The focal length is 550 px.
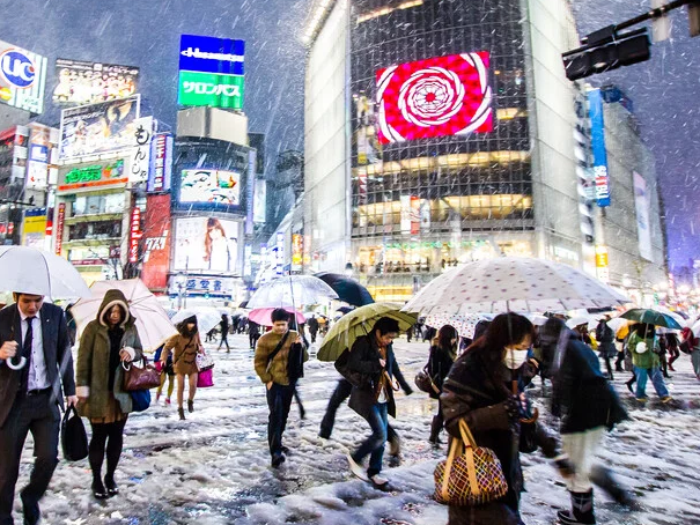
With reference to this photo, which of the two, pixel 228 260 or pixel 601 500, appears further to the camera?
pixel 228 260

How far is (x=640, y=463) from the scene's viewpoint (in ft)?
23.8

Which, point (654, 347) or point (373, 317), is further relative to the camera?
point (654, 347)

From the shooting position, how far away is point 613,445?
8133mm

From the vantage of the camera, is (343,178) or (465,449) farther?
(343,178)

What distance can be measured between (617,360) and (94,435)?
18.3 m

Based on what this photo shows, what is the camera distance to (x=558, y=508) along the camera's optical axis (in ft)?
17.4

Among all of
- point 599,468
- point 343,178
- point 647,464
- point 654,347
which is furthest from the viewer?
point 343,178

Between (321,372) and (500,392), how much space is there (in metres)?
14.3

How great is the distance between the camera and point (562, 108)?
2864 inches

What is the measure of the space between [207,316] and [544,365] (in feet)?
25.4

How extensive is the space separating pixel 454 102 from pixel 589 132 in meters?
27.3

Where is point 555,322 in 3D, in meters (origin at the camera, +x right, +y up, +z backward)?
(1.85, -0.53, -5.45)

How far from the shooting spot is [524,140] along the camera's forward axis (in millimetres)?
64412

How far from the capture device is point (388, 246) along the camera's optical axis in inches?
2526

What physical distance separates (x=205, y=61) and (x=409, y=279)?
4087 cm

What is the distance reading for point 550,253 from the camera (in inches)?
2435

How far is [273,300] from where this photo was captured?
966 cm

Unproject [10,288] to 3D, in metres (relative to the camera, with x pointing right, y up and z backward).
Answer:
(-2.30, -0.18, -3.46)

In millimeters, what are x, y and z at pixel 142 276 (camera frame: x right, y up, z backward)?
(-24131, -1646, -61366)

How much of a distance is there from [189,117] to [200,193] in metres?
12.9

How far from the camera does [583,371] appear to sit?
16.1 ft

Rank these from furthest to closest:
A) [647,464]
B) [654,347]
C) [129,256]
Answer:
[129,256] → [654,347] → [647,464]
